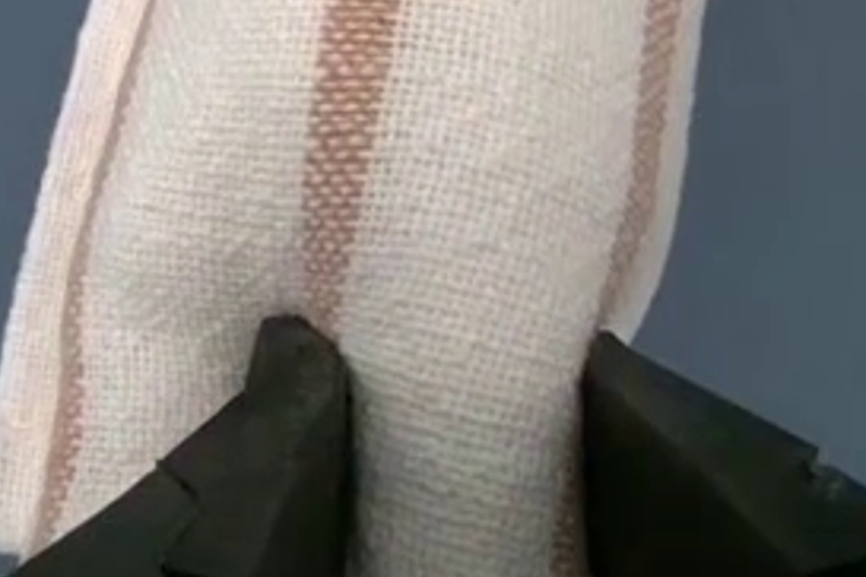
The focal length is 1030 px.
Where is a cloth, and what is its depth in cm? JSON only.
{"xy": [369, 144], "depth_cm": 9.6}
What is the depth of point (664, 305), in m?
0.138
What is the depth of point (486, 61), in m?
0.097
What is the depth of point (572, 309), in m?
0.096
